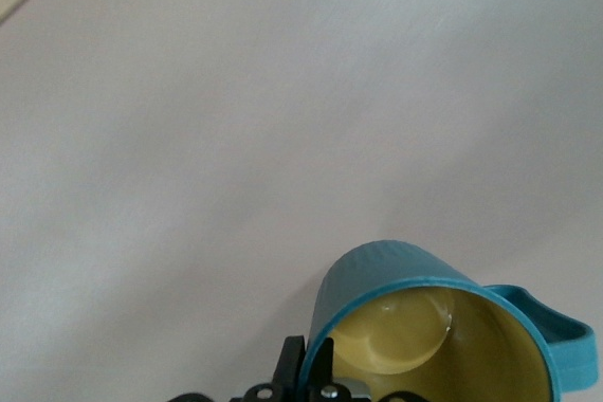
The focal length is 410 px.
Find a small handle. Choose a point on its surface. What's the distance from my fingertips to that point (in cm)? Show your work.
Where the fingertips would meet: at (307, 359), depth ≈ 16.4 cm
Small handle: at (570, 337), depth ≈ 17.2 cm
Forward = object depth − fingertip depth = 17.2 − 16.4 = 0.8 cm
Right of the fingertips ≈ 11.1 cm
Down from the fingertips ≈ -0.5 cm
Straight-line distance = √(forward² + right² + down²) = √(0.8² + 11.1² + (-0.5)²) = 11.1 cm
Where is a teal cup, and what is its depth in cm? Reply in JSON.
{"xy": [483, 351], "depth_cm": 17.5}
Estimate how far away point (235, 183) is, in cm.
29.5
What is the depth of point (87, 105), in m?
0.281
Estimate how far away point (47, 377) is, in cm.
31.1
